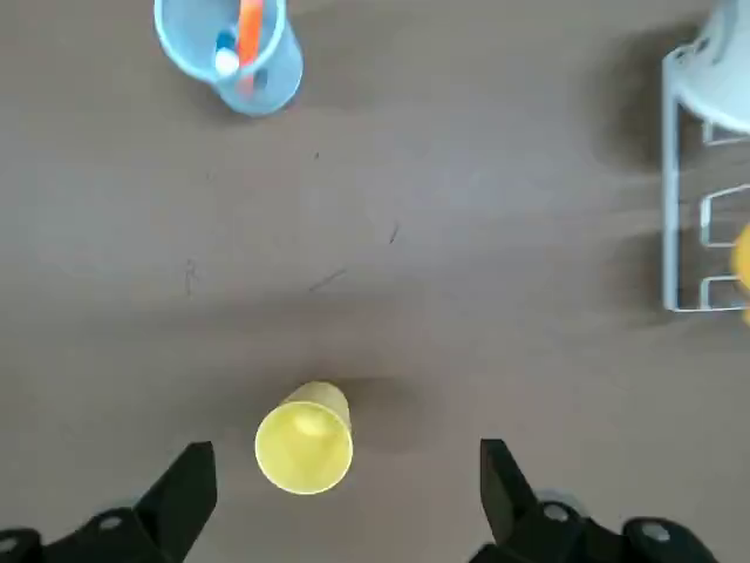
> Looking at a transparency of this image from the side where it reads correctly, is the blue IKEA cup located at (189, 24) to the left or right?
left
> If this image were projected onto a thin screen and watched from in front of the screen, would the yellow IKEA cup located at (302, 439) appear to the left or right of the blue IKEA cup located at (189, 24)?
right
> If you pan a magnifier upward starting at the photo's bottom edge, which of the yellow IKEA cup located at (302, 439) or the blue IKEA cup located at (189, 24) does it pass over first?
the yellow IKEA cup
